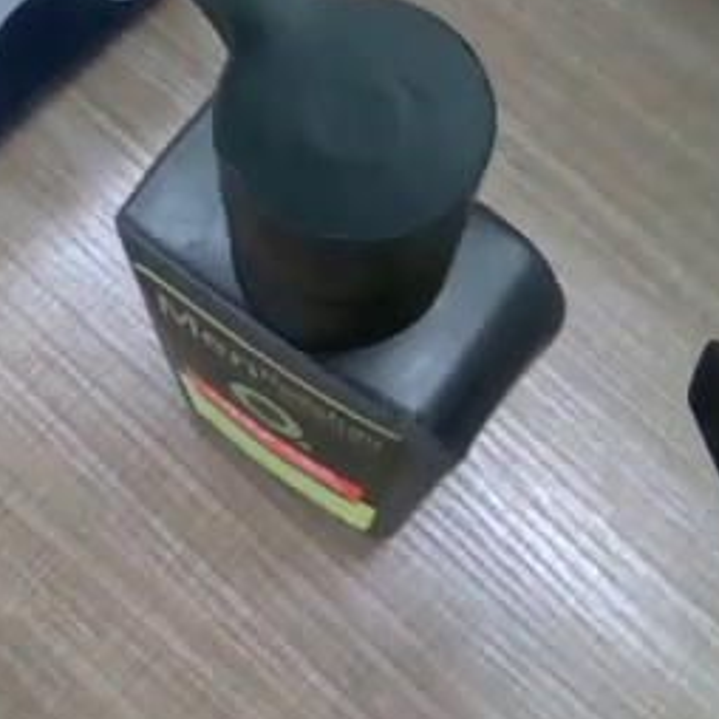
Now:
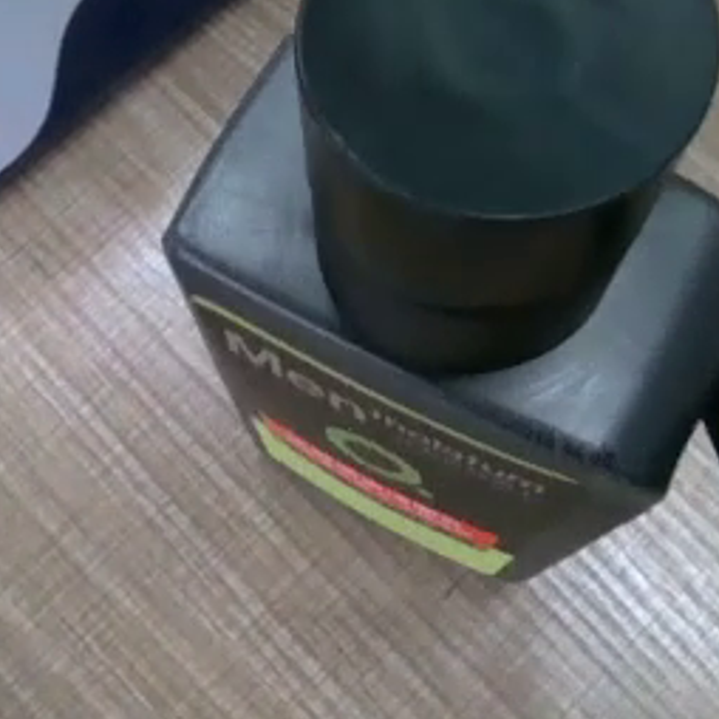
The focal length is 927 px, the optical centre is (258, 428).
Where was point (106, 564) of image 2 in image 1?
[47, 518]
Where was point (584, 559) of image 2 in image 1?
[450, 488]
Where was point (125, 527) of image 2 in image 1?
[62, 485]
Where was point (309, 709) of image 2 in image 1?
[229, 626]
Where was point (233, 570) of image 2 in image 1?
[157, 515]
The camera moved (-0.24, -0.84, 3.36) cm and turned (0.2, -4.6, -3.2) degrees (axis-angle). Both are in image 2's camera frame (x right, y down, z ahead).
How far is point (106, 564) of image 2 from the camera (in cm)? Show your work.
Same point in image 1: (47, 518)
Lens distortion: small
Without the rotation = (47, 518) rotated by (-0.2, 4.6, 3.2) degrees = (119, 510)
Parallax in y = 510 - 564 = -54 px
Pixels from centre = 510 - 428 = 82 px
Depth = (focal length × move down - pixels from centre × move ahead) / parallax = (927 × (-0.84) - 82 × 3.36) / (-54) = (-778.68 - 275.52) / (-54) = -1054.2 / (-54) = 19.5 cm
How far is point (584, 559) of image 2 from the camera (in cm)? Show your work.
Same point in image 1: (450, 488)
Lens distortion: small
Without the rotation = (450, 488) rotated by (-0.2, 4.6, 3.2) degrees = (525, 505)
Parallax in x = 525 - 584 = -59 px
Pixels from centre = 525 - 258 = 267 px
Depth = (focal length × move right - pixels from centre × move ahead) / parallax = (927 × (-0.24) - 267 × 3.36) / (-59) = (-222.48 - 897.12) / (-59) = -1119.6 / (-59) = 19.0 cm
